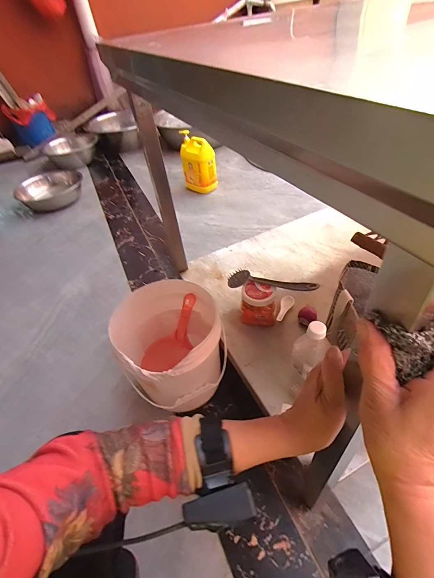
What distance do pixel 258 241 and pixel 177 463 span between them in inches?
34.48

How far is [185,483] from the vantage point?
299 mm

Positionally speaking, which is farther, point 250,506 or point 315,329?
point 315,329

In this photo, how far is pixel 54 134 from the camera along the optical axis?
2.222 m

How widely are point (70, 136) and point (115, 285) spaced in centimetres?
152.2

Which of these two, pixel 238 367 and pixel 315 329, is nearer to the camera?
pixel 315 329

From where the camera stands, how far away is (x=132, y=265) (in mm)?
1317

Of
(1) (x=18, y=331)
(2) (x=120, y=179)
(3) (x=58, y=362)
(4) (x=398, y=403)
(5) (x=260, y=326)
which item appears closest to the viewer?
(4) (x=398, y=403)

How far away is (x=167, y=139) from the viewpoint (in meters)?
2.337

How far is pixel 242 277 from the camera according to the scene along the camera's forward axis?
82.0 centimetres

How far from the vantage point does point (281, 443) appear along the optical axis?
314mm

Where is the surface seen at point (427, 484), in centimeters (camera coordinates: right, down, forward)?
(14.6, 13.5, 20.7)

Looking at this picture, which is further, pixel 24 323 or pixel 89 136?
pixel 89 136

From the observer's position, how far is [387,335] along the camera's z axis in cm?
21.3

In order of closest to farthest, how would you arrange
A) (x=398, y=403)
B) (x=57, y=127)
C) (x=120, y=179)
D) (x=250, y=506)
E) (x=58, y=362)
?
(x=398, y=403)
(x=250, y=506)
(x=58, y=362)
(x=120, y=179)
(x=57, y=127)

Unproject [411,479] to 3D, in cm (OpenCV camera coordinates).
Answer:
(13.5, 13.2, 20.7)

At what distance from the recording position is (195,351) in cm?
63.6

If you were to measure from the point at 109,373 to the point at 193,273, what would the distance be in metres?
0.406

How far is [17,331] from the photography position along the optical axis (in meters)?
1.149

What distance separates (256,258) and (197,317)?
0.311 meters

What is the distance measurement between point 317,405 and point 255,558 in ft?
1.668

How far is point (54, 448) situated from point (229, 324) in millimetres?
559

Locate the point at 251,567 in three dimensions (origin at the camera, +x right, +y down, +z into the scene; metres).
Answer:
(0.067, 0.543, 0.583)
